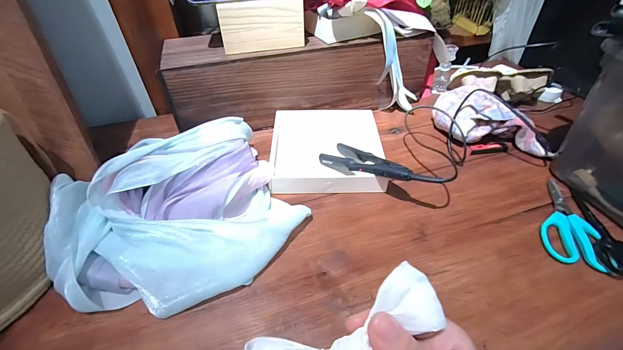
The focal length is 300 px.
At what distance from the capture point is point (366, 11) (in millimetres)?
575

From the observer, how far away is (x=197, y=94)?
1.872ft

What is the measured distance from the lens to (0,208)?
13.29 inches

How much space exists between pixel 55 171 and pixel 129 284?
0.235m

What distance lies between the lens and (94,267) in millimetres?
390

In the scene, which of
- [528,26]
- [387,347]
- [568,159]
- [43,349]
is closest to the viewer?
[387,347]

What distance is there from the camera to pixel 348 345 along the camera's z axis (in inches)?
6.46

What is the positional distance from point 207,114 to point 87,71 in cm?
32.7

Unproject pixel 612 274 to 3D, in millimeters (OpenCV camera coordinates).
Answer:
(405, 135, 400)

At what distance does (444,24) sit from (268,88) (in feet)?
1.801

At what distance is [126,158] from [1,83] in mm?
199

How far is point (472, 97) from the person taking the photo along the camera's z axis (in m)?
0.588

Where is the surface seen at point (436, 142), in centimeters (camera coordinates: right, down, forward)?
(26.4, -6.8, 62.8)

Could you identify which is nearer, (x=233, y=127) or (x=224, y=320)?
(x=224, y=320)

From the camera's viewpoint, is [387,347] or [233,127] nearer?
[387,347]

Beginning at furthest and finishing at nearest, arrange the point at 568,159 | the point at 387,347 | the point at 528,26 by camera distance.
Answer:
1. the point at 528,26
2. the point at 568,159
3. the point at 387,347

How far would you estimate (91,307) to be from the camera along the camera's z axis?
1.218 feet

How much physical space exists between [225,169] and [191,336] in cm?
22.5

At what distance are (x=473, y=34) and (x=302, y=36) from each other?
606mm

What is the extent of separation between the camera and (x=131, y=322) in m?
0.368

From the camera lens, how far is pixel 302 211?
46.1 centimetres

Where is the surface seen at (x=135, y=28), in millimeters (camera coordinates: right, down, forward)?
(-359, -299, 607)
